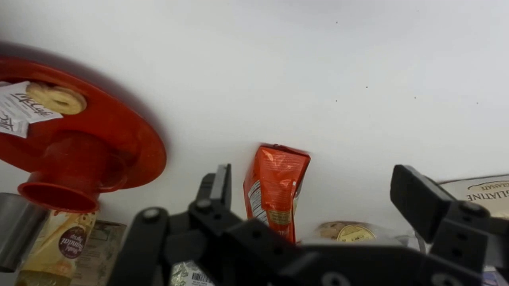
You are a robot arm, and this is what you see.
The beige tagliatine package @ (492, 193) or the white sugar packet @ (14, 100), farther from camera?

the beige tagliatine package

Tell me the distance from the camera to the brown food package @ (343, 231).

54.0 centimeters

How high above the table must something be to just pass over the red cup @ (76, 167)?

8.4 centimeters

